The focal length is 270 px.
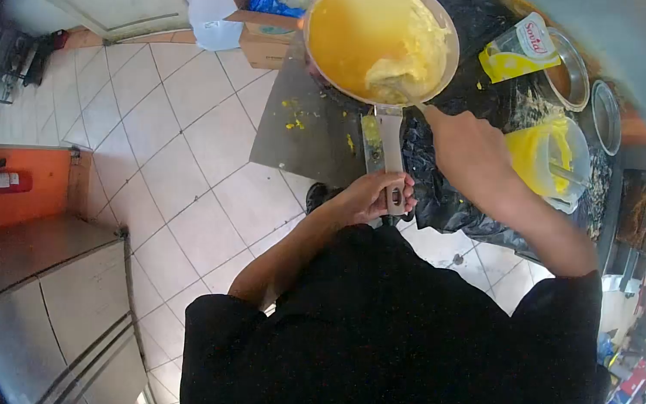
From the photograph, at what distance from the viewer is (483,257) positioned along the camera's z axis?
1517 mm

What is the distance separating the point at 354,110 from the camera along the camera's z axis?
620mm

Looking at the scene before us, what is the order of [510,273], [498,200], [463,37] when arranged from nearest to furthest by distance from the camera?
[498,200]
[463,37]
[510,273]

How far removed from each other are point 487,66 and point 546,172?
1.184 feet

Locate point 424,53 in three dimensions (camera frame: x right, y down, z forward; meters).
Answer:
(0.188, -0.289, 0.428)

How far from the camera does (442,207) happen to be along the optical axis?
0.623 meters

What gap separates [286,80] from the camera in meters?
0.608

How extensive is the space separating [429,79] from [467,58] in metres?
0.346

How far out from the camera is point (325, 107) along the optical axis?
2.051 feet

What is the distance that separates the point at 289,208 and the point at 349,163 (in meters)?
0.834

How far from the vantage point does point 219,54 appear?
127.9 cm

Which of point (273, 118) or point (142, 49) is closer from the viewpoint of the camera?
point (273, 118)

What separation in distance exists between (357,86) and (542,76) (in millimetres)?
736

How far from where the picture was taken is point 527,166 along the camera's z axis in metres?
0.486

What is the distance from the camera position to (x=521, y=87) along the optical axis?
61.7 centimetres

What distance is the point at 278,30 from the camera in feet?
3.061

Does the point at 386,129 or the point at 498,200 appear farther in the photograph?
the point at 386,129

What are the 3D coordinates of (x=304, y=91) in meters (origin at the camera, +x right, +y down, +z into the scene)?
(-0.052, -0.273, 0.617)

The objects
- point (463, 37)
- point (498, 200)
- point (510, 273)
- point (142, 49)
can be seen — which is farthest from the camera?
point (510, 273)

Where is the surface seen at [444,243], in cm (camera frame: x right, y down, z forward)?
(73.8, 25.9, 149.5)

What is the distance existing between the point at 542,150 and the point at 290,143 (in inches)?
24.40

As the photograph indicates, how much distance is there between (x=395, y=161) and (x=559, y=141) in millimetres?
499
